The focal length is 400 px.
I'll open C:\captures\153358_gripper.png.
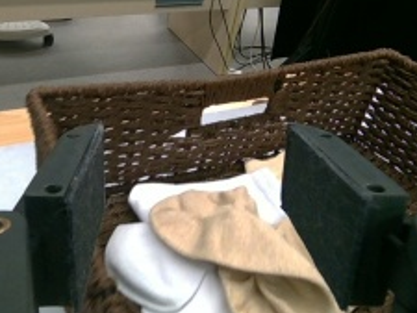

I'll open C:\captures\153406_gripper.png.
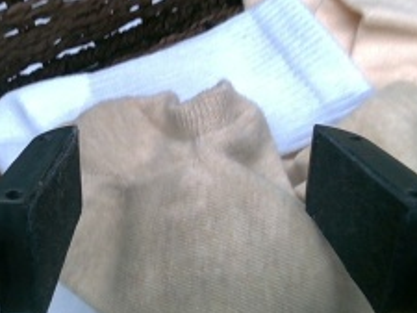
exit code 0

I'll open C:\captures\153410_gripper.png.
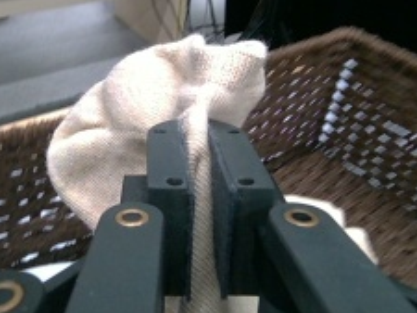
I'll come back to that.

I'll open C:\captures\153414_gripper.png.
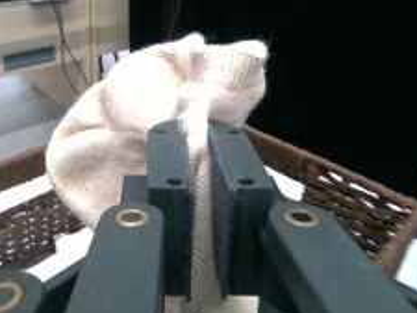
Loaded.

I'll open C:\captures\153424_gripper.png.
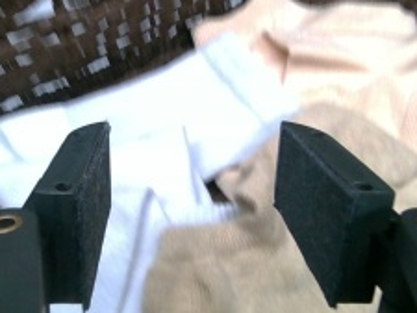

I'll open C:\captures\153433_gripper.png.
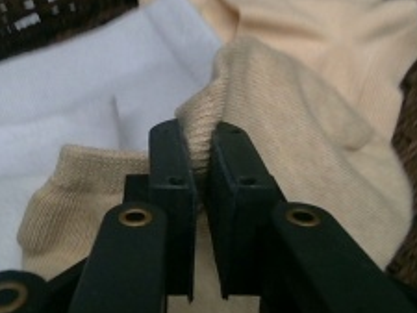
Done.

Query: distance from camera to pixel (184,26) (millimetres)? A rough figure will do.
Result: Approximately 178 mm
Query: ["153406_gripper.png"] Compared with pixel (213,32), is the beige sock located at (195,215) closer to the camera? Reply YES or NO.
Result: YES
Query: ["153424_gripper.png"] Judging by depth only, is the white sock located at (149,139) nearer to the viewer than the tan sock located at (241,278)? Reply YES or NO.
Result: NO
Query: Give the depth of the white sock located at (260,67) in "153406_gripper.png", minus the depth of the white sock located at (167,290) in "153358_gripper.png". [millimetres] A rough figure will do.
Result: -115 mm
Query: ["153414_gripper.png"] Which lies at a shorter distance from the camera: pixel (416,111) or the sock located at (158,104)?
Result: The sock located at (158,104)
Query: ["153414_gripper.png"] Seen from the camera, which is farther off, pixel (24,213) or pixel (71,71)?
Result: Pixel (71,71)
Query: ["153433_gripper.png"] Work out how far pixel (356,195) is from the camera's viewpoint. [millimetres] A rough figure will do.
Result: Approximately 141 mm
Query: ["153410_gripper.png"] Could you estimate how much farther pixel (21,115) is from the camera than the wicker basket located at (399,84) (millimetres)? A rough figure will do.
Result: Approximately 1029 mm
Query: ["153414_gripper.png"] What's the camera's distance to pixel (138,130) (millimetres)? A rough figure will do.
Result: Approximately 122 mm
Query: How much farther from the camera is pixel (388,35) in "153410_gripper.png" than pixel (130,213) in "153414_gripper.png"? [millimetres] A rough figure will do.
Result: 1281 mm
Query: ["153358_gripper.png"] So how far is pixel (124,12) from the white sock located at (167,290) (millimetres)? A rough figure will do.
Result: Approximately 1422 mm
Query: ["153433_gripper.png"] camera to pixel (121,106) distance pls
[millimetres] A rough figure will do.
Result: Approximately 164 mm
